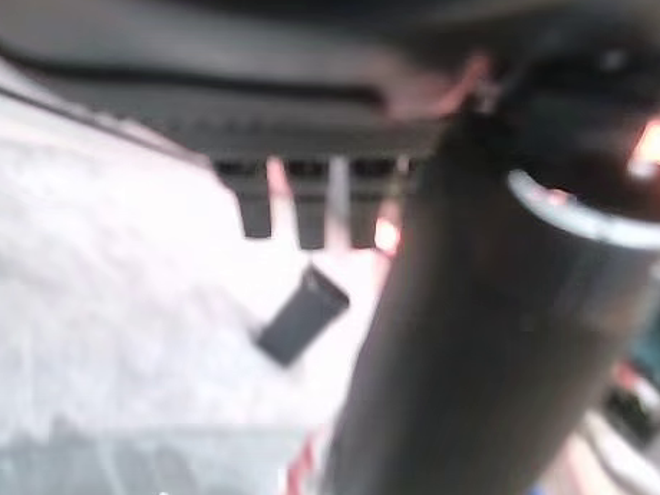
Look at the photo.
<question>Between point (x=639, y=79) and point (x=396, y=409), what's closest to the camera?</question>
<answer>Point (x=639, y=79).</answer>
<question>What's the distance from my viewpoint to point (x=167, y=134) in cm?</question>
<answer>6.9 cm.</answer>
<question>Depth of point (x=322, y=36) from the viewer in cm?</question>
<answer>4.7 cm.</answer>
